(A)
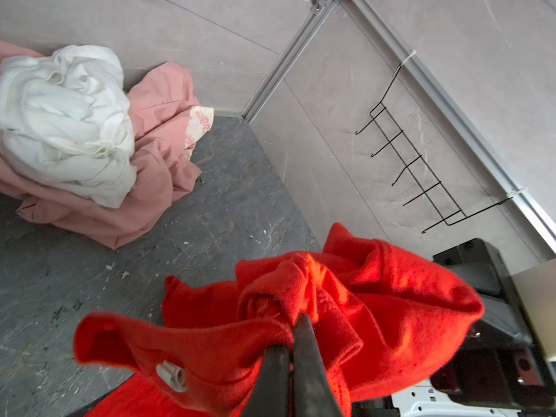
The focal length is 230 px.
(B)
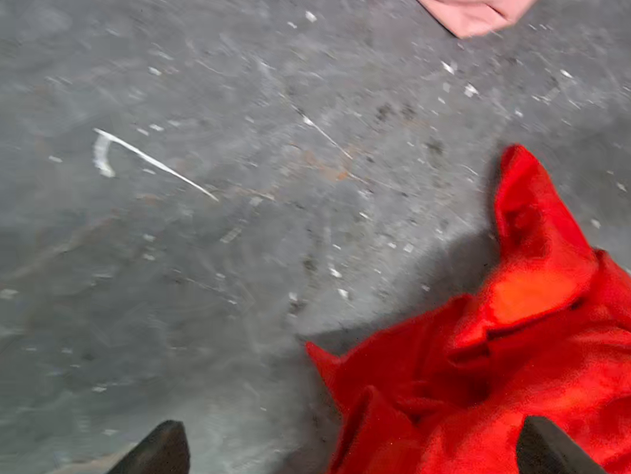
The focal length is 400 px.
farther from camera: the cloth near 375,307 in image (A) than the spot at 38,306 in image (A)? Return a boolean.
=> false
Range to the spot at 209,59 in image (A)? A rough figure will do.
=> 606 mm
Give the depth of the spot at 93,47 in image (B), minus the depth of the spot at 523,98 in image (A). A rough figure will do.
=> -194 mm
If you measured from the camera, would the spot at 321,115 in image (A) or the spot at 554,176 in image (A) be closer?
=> the spot at 554,176 in image (A)
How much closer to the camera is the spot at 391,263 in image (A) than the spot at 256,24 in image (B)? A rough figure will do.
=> 129 mm
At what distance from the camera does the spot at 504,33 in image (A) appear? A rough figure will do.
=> 430 mm
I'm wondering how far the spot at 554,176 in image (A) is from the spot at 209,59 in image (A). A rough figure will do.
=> 806 mm
